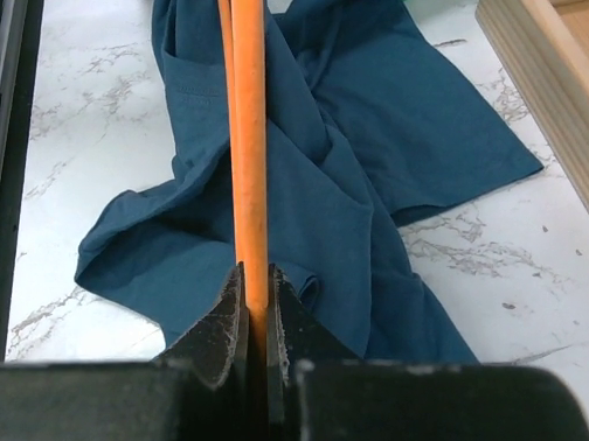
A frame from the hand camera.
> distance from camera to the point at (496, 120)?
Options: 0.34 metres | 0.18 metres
0.34 metres
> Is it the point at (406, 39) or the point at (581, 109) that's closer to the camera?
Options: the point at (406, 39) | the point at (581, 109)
the point at (581, 109)
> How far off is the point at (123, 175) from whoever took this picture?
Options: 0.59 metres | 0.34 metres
0.34 metres
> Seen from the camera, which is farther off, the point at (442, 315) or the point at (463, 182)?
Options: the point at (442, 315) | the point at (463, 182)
the point at (463, 182)
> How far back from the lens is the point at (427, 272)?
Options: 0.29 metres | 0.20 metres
0.29 metres
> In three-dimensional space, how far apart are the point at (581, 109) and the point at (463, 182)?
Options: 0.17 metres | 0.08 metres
0.08 metres
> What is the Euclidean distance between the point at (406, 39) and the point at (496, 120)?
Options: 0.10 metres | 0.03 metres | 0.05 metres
0.10 metres
